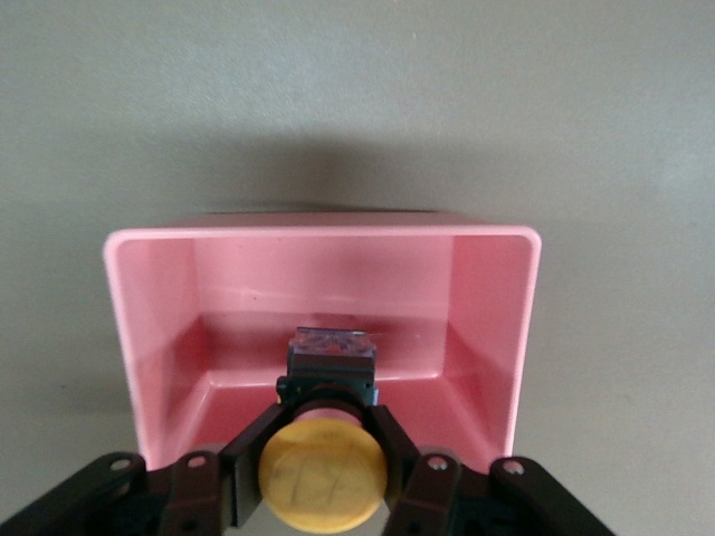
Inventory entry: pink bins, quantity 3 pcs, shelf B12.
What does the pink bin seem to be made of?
It seems to be made of plastic.

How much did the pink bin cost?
Can't tell from the photo.

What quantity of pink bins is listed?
3 pcs

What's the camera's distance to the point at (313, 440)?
122 millimetres.

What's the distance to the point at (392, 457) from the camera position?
120 millimetres.

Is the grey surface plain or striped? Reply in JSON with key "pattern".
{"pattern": "plain"}

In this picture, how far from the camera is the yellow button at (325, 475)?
121 millimetres.

